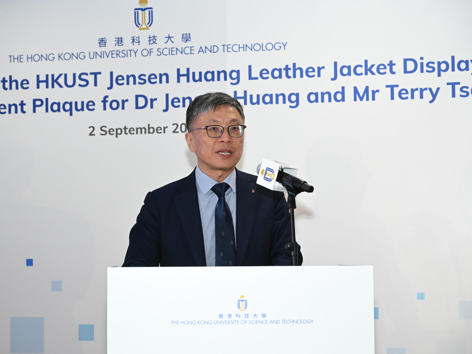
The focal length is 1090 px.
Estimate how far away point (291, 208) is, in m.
3.069
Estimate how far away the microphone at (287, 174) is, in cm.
315.0
